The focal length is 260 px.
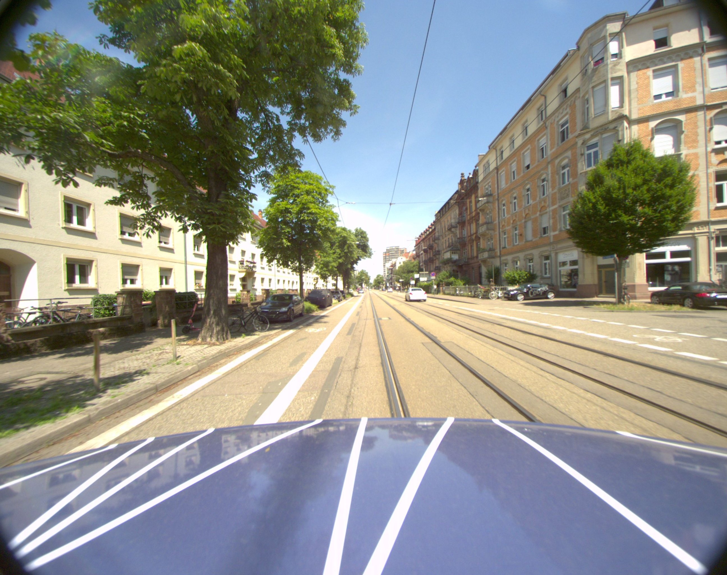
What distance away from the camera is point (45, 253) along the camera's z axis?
11.6 meters

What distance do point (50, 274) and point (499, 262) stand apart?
128 ft

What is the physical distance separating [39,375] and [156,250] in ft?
50.2

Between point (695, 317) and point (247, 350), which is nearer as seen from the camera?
point (247, 350)

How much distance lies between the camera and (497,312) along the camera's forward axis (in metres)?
14.3

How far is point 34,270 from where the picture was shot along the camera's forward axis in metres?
11.3

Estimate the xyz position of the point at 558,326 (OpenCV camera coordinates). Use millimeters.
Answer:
(6987, 1313, 9203)

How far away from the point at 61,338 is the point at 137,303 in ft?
8.30

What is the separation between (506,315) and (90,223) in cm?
2224

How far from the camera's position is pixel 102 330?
8.26 m

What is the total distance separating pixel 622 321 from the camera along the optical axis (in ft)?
32.1

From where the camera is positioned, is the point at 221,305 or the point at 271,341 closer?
the point at 221,305

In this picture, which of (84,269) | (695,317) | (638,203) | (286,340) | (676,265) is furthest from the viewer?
(676,265)

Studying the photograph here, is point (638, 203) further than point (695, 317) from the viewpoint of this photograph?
Yes

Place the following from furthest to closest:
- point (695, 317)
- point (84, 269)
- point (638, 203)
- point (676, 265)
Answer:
point (676, 265) > point (84, 269) > point (638, 203) > point (695, 317)

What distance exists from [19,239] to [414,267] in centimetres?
7103

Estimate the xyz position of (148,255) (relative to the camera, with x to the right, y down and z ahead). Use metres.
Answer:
(-14.44, -2.29, 17.03)

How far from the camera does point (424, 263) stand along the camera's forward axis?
79265 mm

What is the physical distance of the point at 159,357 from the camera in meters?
6.41

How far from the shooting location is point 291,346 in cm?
783

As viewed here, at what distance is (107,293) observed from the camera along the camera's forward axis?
14.3 m

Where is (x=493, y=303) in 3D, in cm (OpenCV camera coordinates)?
(1036, 104, 2057)

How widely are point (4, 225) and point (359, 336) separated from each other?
49.5 ft
